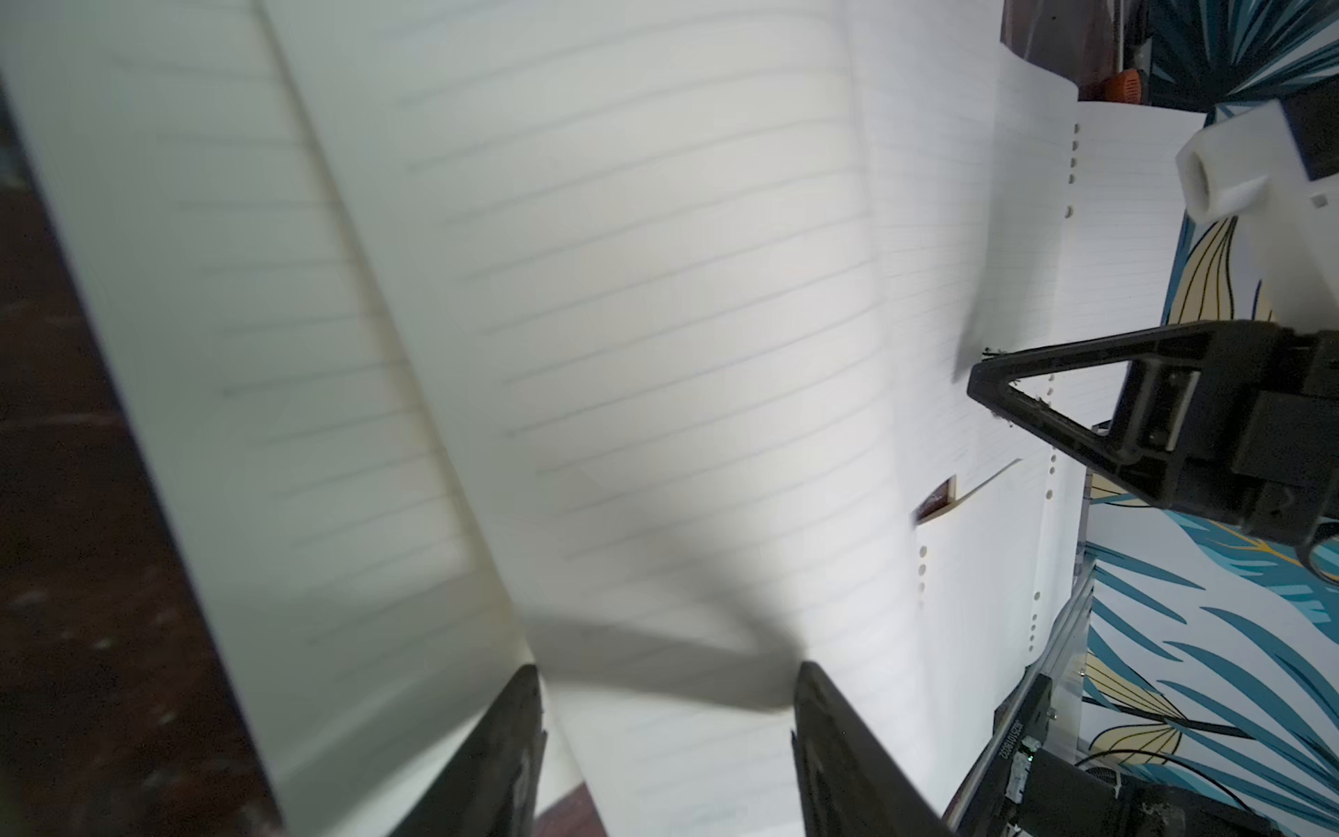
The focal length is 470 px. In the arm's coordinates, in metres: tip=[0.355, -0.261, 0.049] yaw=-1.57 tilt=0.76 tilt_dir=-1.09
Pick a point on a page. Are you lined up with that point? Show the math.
Page: at (365, 629)
Going straight down, the gripper lands at: (590, 616)
Error right in the picture: about -0.047 m
Error up in the picture: about 0.014 m (measured in the arm's xy plane; from this camera angle, the point appears below the landing spot)
Picture right, in the arm's axes = (cos(yaw), sin(yaw)) = (cos(-1.57), sin(-1.57)) = (0.001, -1.000)
Picture up, in the arm's axes = (-sin(yaw), cos(yaw)) = (1.000, 0.001)
Move = error right * picture right + error up * picture up = -0.047 * (0.001, -1.000) + 0.014 * (1.000, 0.001) = (0.014, 0.047) m
New position = tip + move = (0.355, -0.261) + (0.014, 0.047) = (0.369, -0.214) m
Distance to move = sqrt(0.014^2 + 0.047^2) = 0.049 m
Lined up (within 0.02 m)? 0.049 >= 0.02, so no
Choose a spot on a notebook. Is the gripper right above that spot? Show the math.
Notebook: at (667, 277)
Going straight down, the gripper lands at: (590, 616)
Error right in the picture: about -0.007 m (measured in the arm's xy plane; from this camera angle, the point appears right of the landing spot)
Error up in the picture: about 0.073 m
Picture right, in the arm's axes = (cos(yaw), sin(yaw)) = (cos(-1.57), sin(-1.57)) = (0.001, -1.000)
Picture up, in the arm's axes = (-sin(yaw), cos(yaw)) = (1.000, 0.001)
Move = error right * picture right + error up * picture up = -0.007 * (0.001, -1.000) + 0.073 * (1.000, 0.001) = (0.073, 0.007) m
New position = tip + move = (0.355, -0.261) + (0.073, 0.007) = (0.428, -0.254) m
Distance to move = sqrt(0.073^2 + 0.007^2) = 0.073 m
Lined up (within 0.02 m)? 0.073 >= 0.02, so no
